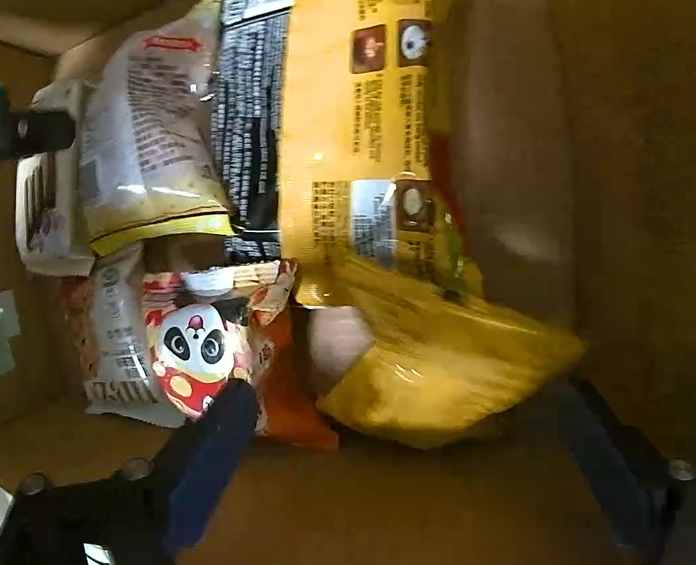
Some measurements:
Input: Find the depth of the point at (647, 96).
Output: ~8.5 cm
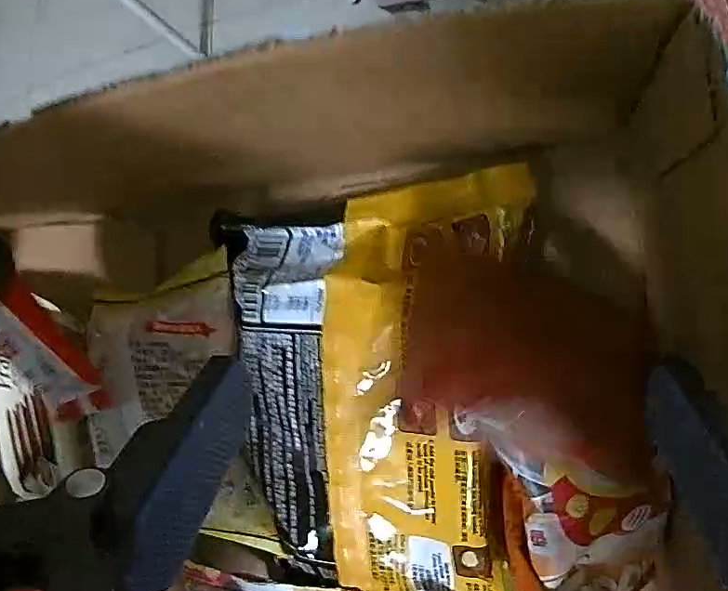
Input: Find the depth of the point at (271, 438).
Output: ~20.5 cm
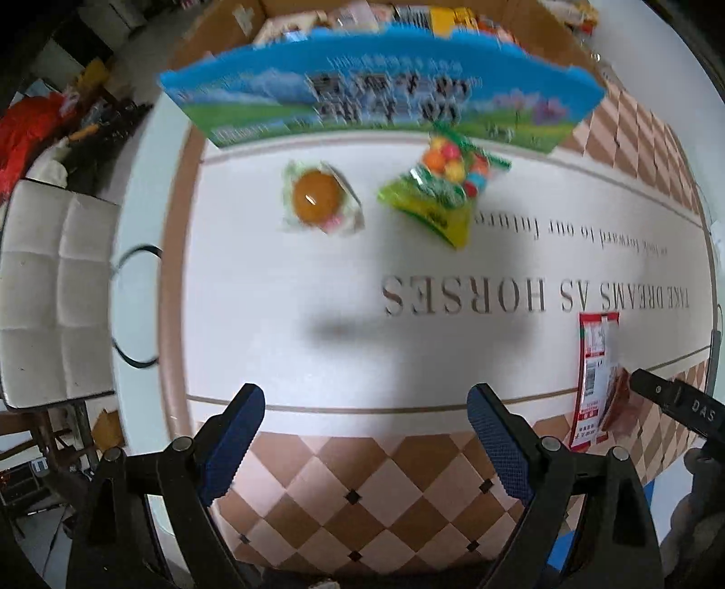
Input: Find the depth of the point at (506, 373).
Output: ~20.9 cm
